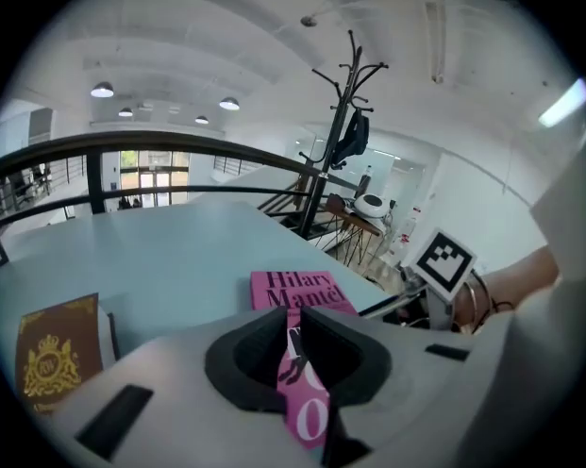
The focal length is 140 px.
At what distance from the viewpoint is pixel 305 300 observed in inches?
8.35

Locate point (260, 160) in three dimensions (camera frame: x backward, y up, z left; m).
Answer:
(-0.750, 0.418, 0.184)

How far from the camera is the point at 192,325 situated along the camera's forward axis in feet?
0.500

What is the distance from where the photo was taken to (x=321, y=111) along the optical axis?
2633 millimetres

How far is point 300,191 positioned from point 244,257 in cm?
319.3

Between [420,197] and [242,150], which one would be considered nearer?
[242,150]

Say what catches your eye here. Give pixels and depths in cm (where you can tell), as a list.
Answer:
- brown book (57, 356)
- pink cover (297, 290): 22.9 cm

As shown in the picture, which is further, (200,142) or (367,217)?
(367,217)

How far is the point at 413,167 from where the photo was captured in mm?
3010

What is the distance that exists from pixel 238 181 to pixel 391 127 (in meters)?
2.816

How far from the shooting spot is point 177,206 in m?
0.452

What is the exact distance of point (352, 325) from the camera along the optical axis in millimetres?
61

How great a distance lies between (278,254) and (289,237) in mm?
115

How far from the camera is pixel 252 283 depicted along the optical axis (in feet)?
0.723

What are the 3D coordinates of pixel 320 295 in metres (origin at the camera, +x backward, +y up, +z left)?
(-0.228, -0.106, -0.046)

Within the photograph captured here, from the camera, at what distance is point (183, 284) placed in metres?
0.204

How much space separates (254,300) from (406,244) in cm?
278.3

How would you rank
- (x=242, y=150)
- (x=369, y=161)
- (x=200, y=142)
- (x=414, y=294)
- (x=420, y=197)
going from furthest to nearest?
(x=369, y=161) > (x=420, y=197) > (x=242, y=150) > (x=200, y=142) > (x=414, y=294)
